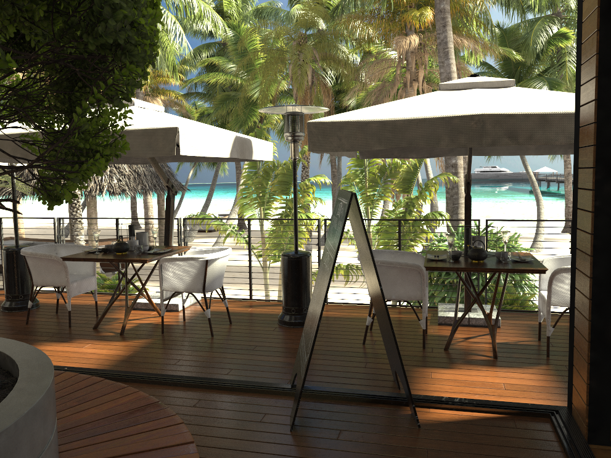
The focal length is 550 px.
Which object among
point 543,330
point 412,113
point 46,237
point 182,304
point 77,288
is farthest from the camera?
point 46,237

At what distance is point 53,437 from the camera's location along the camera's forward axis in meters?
1.78

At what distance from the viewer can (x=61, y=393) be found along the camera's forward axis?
8.20 ft

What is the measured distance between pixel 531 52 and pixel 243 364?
28.7 metres

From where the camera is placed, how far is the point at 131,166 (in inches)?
706

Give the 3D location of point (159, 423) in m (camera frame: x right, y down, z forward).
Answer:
(-0.58, 0.77, 2.19)

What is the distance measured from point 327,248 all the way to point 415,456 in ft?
4.46

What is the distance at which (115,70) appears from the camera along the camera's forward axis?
4.30 ft

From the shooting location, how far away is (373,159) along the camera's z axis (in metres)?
12.2

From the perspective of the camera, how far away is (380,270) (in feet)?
15.3

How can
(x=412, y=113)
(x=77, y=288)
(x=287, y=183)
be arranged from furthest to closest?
(x=287, y=183) → (x=77, y=288) → (x=412, y=113)

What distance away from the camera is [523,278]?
10.2 meters

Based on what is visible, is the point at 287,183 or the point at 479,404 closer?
the point at 479,404

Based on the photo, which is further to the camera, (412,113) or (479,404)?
(412,113)

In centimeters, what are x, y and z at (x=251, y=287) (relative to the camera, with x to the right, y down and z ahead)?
(-65, 70, 653)

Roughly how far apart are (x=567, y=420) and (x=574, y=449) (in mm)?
321

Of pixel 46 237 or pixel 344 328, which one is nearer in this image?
pixel 344 328

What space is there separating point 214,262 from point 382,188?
7475 mm

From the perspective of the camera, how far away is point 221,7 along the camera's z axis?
33.9m

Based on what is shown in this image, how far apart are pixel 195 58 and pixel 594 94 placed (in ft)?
111

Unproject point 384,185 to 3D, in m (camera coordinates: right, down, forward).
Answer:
(1.72, -0.94, 11.92)

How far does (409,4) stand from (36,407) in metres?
19.6

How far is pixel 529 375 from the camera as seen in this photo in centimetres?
405
